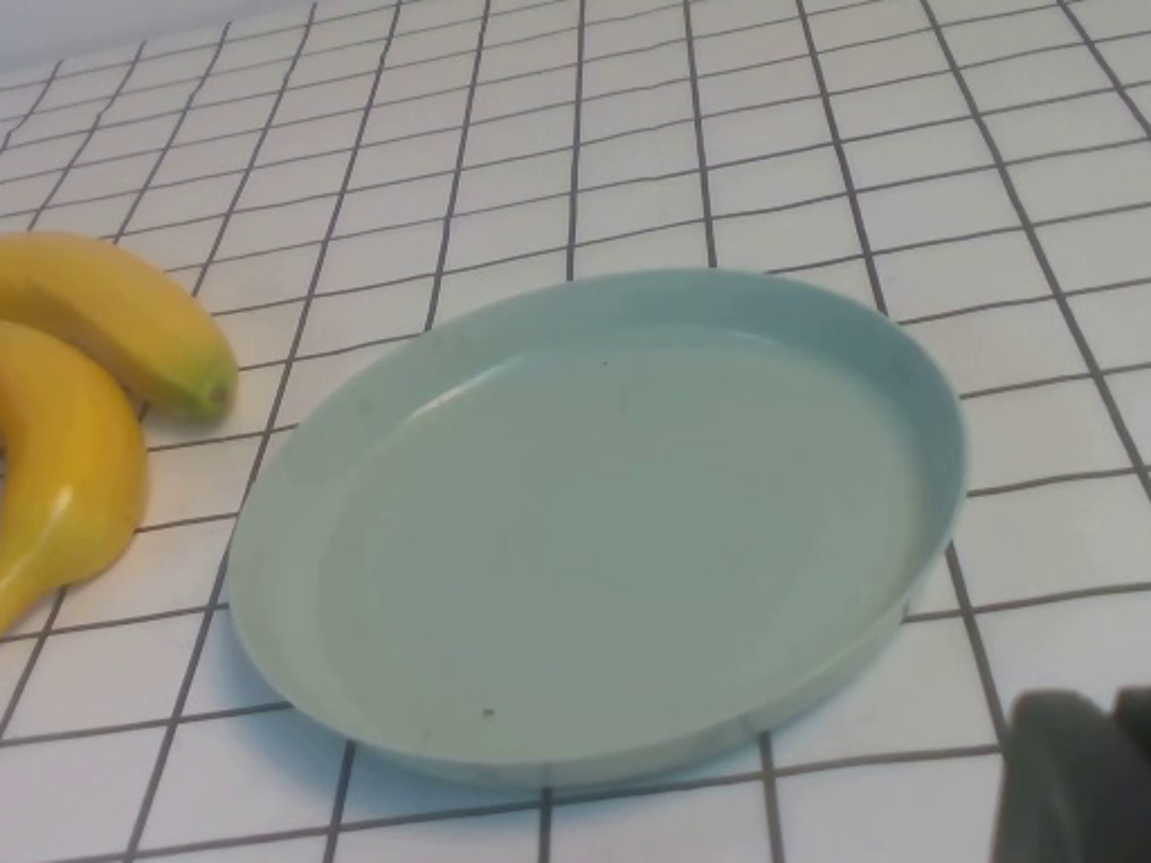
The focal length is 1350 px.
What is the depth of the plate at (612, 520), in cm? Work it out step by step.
Physical size ≈ 18.0 cm
Edges: (234, 622), (963, 440)
Size in pixels = √((963 - 234)² + (622 - 440)²) = 751 px
Distance from the camera = focal length × physical size / size in pixels = 1350 × 18.0 / 751 = 32.4 cm
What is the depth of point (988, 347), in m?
0.371
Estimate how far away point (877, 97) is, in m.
0.496
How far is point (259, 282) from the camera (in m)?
0.488
